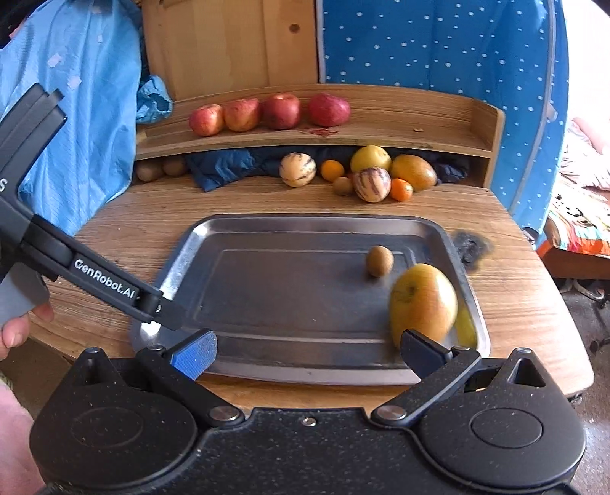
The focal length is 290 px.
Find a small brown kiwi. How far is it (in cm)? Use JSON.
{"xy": [379, 261], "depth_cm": 26.1}
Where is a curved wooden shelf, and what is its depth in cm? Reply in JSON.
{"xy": [419, 133], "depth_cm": 41.1}
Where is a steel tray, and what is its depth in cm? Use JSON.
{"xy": [289, 232], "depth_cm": 33.1}
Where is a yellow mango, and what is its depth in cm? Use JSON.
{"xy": [423, 302], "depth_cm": 18.4}
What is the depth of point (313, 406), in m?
0.18
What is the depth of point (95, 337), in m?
0.22
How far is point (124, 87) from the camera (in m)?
0.38
